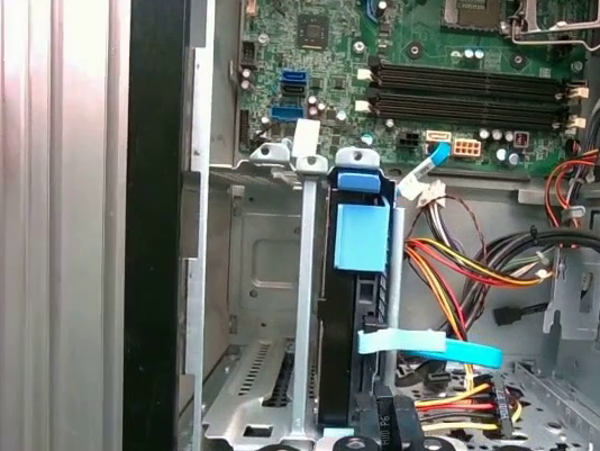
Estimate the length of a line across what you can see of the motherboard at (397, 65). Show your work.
Real size ≈ 24.1 cm
Edges: (240, 57), (581, 76)
Size in the image = √((581 - 240)² + (76 - 57)²) = 342 px
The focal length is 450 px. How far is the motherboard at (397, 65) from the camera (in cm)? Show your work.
Distance from the camera = focal length × real size / size in the image = 450 × 24.1 / 342 = 31.7 cm
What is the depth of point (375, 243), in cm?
17.8
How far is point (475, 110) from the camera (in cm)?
31.0
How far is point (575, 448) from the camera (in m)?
0.230
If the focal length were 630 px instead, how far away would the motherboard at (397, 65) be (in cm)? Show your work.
Distance from the camera = focal length × real size / size in the image = 630 × 24.1 / 342 = 44.4 cm
